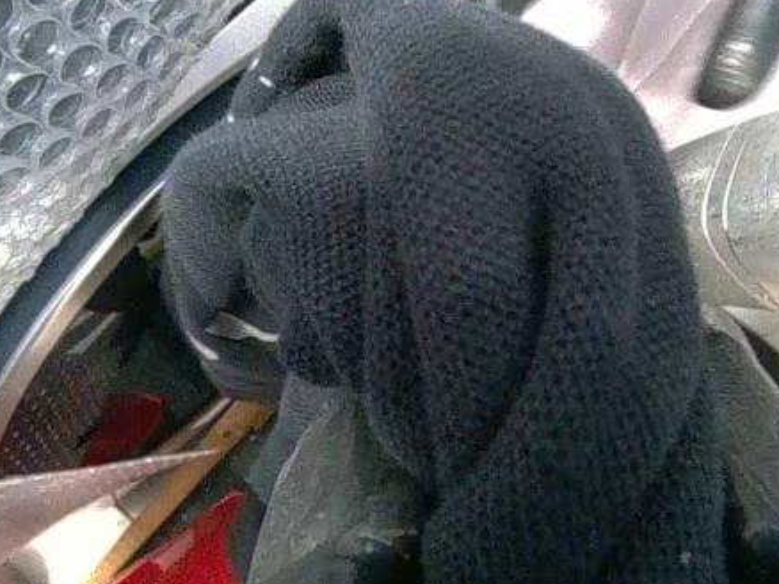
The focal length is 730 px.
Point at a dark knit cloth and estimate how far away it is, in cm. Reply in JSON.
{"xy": [441, 193], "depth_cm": 5.9}
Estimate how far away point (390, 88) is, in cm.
6.4
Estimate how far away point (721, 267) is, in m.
0.334
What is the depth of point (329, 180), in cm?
6.4
